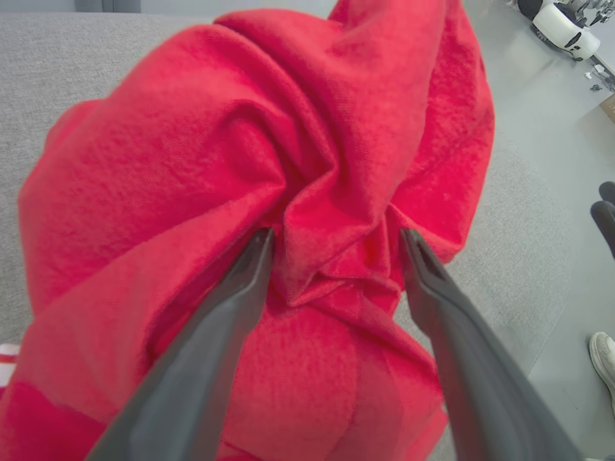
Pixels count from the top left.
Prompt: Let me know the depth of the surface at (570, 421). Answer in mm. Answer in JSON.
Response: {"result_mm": 645}

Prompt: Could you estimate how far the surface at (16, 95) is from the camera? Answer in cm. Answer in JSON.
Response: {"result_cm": 18}

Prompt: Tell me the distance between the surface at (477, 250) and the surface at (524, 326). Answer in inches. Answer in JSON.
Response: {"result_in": 3}

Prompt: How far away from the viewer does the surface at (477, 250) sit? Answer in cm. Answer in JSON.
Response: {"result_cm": 30}

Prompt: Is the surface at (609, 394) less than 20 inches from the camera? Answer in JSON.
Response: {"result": false}

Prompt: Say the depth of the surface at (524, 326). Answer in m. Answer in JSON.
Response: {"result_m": 0.28}

